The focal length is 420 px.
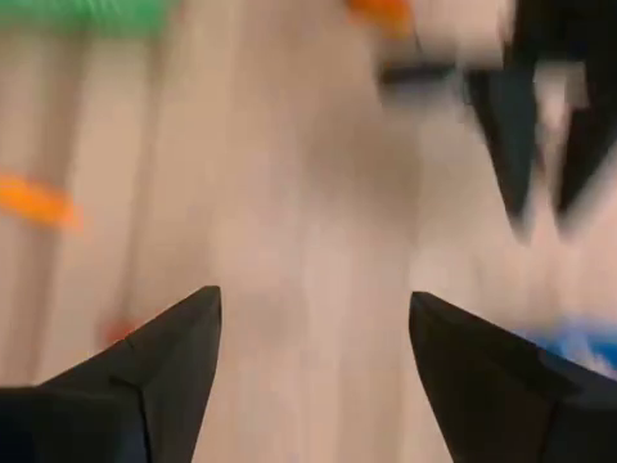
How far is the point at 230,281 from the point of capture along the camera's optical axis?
26.7 centimetres

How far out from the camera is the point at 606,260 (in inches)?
13.17

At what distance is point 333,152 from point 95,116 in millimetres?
160

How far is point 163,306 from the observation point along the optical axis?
256 mm

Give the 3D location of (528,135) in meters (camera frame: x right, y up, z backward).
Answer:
(0.107, 0.047, -0.208)

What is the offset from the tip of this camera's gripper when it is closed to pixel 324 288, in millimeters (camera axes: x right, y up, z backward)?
(7, -19, -172)

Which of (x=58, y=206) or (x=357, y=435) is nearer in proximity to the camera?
(x=58, y=206)

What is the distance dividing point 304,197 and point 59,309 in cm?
16.9

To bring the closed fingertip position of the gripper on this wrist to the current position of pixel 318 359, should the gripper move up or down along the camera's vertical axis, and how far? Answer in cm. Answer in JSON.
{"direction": "down", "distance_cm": 6.5}

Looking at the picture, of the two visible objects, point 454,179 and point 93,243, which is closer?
point 93,243

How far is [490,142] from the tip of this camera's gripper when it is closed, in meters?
0.15

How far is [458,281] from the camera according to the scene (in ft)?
1.00

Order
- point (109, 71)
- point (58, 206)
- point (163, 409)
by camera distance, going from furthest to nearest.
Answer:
1. point (109, 71)
2. point (58, 206)
3. point (163, 409)

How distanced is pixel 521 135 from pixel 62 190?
26.1 centimetres

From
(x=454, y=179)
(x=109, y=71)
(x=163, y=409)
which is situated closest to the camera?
(x=163, y=409)

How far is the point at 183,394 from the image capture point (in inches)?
2.89

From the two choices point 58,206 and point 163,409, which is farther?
point 58,206

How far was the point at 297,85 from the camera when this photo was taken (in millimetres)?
294

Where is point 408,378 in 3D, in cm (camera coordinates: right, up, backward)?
(6.7, -10.0, -28.7)

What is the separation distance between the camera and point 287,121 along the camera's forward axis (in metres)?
0.29

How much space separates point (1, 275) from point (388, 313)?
24.6 centimetres

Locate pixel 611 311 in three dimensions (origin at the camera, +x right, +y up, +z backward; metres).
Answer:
(0.230, -0.061, -0.330)

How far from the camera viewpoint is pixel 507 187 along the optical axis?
225 millimetres

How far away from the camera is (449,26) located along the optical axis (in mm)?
328

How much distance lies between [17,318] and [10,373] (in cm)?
3.2

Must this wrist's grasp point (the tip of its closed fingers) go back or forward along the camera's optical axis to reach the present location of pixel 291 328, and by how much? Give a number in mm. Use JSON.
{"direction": "forward", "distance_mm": 163}

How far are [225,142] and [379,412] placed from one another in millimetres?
208
